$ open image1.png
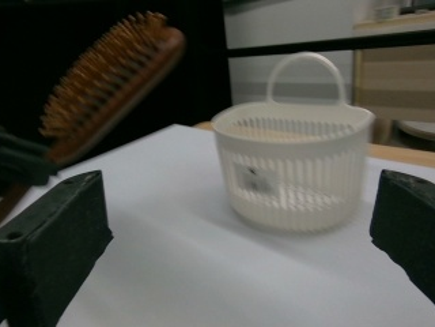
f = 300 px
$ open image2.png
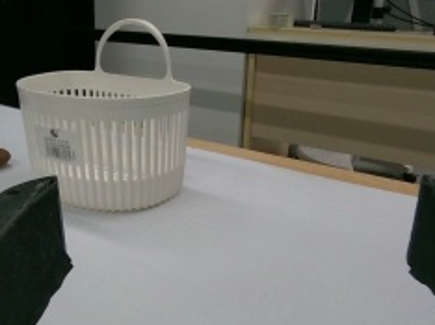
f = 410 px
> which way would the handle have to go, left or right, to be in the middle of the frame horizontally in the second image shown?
Right
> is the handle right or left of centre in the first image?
Right
